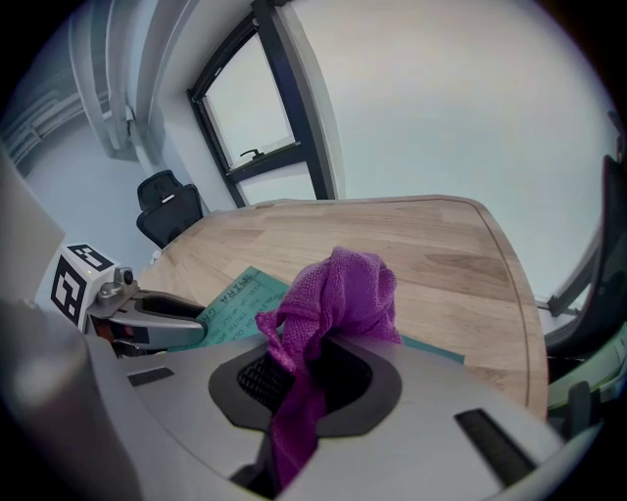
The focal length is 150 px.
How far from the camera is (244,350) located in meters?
0.063

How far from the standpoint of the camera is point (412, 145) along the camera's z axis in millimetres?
455

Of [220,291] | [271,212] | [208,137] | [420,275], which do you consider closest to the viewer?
[420,275]

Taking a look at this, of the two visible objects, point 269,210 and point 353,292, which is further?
point 269,210

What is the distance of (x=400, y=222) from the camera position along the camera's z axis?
0.247 m

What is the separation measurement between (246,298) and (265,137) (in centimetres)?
99.2

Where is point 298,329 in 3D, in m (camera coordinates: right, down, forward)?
(-0.008, 0.040, 0.075)

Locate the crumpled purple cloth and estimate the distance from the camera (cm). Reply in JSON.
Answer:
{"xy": [337, 293], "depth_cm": 8.3}

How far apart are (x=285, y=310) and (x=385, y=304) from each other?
62mm

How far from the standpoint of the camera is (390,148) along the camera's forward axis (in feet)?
1.687

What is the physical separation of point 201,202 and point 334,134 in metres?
1.056

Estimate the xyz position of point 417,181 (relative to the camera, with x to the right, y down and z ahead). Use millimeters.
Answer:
(471, -329, 540)

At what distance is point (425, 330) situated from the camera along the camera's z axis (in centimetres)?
11.1

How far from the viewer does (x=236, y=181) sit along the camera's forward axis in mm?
1073

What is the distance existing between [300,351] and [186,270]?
431mm

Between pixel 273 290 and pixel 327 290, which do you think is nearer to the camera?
pixel 327 290

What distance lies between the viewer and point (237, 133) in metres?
0.797

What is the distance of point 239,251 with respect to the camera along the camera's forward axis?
0.325 metres
